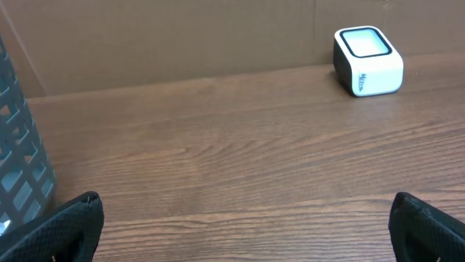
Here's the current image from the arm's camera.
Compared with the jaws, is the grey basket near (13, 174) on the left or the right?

left

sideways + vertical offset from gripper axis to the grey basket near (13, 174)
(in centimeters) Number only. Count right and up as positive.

-21.3, -9.2

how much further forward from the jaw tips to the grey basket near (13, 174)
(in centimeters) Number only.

13.0

